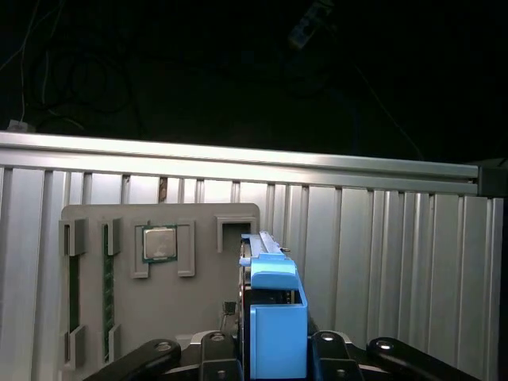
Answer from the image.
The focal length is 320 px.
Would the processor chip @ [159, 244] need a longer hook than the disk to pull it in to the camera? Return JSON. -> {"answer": "yes"}
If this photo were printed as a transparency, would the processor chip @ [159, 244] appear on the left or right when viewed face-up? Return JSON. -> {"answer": "left"}
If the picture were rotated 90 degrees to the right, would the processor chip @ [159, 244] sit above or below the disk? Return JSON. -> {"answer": "above"}
